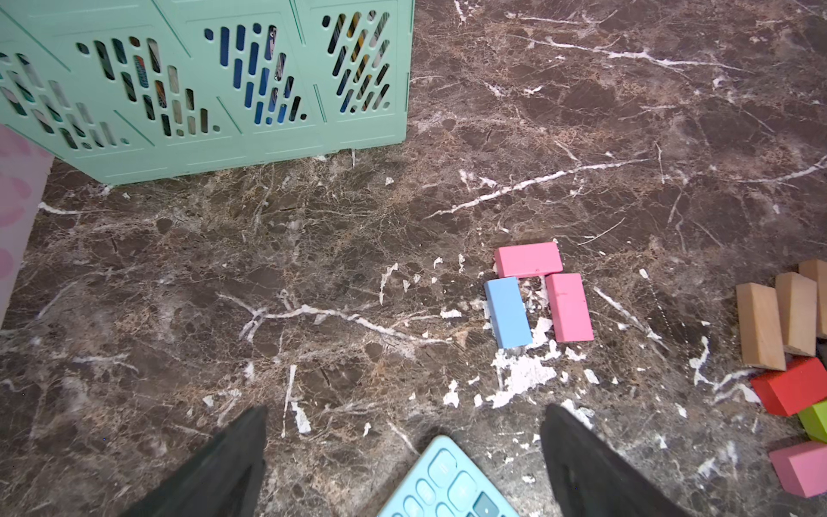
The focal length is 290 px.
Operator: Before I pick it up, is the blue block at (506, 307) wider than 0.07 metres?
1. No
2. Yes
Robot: 1.
